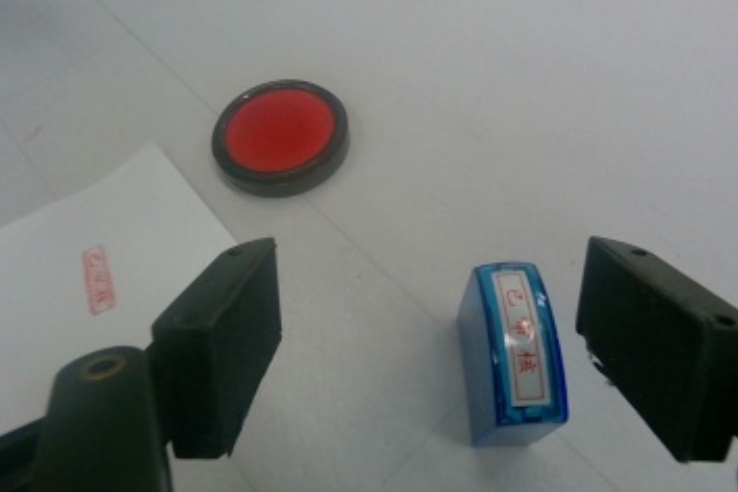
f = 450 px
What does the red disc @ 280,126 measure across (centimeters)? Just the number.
5.5
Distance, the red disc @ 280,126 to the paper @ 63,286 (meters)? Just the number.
0.125
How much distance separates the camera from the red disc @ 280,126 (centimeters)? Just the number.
22.9
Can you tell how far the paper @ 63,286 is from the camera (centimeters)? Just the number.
20.5
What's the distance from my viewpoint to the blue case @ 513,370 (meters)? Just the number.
0.121
